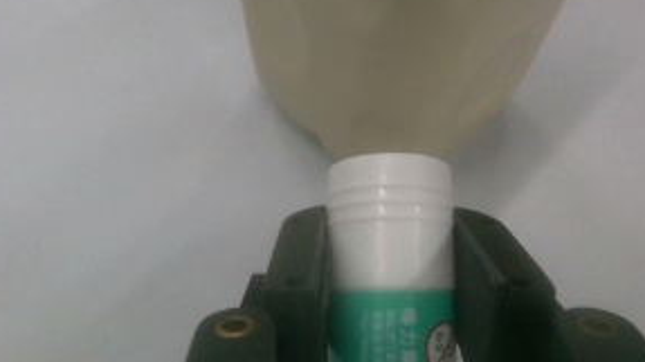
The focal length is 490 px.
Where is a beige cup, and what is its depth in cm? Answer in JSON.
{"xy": [396, 32], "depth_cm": 10.8}
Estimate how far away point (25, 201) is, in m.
0.163
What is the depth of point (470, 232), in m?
0.089
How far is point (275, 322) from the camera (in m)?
0.074
